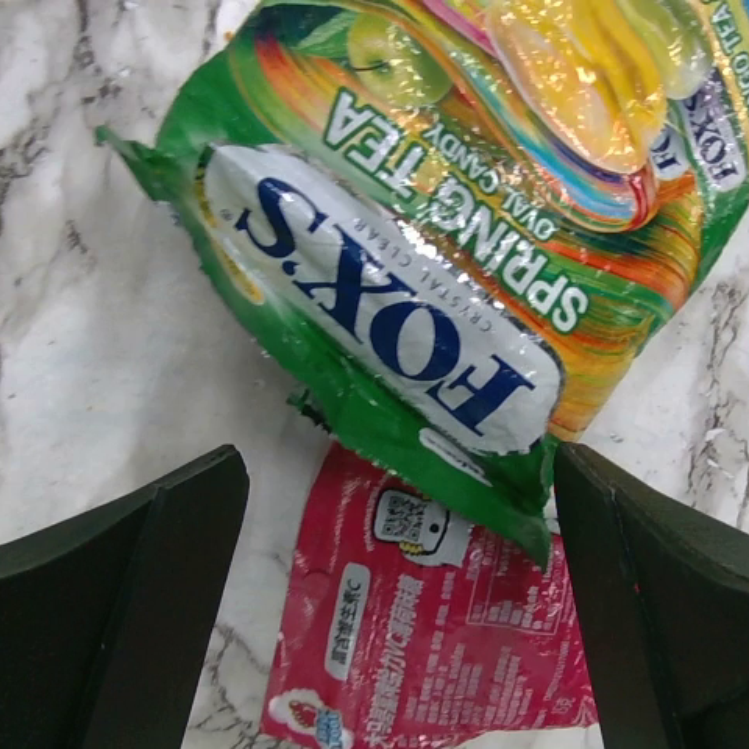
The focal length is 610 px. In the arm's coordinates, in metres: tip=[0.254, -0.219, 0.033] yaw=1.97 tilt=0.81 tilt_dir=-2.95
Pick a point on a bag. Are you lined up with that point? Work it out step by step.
Bag: at (451, 203)
Spot straight below the gripper: (399, 458)
Gap right in the image ≈ 0.008 m
Gap up in the image ≈ 0.058 m
Image right, in the arm's axes = (cos(yaw), sin(yaw)) = (cos(1.97), sin(1.97)) = (-0.389, 0.921)
Image up, in the arm's axes = (-sin(yaw), cos(yaw)) = (-0.921, -0.389)
Move = gap right * image right + gap up * image up = 0.008 * (-0.389, 0.921) + 0.058 * (-0.921, -0.389) = (-0.057, -0.015) m
New position = tip + move = (0.254, -0.219) + (-0.057, -0.015) = (0.197, -0.234) m
Distance to move = sqrt((-0.057)^2 + (-0.015)^2) = 0.059 m
Lined up (within 0.02 m)? 0.059 >= 0.02, so no
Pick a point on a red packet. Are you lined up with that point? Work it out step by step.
Red packet: at (428, 638)
Spot straight below the gripper: (399, 458)
Gap right in the image ≈ 0.009 m
Gap up in the image ≈ -0.049 m
Image right, in the arm's axes = (cos(yaw), sin(yaw)) = (cos(1.97), sin(1.97)) = (-0.389, 0.921)
Image up, in the arm's axes = (-sin(yaw), cos(yaw)) = (-0.921, -0.389)
Move = gap right * image right + gap up * image up = 0.009 * (-0.389, 0.921) + (-0.049) * (-0.921, -0.389) = (0.042, 0.027) m
New position = tip + move = (0.254, -0.219) + (0.042, 0.027) = (0.296, -0.192) m
Distance to move = sqrt(0.042^2 + 0.027^2) = 0.050 m
Lined up (within 0.02 m)? 0.050 >= 0.02, so no
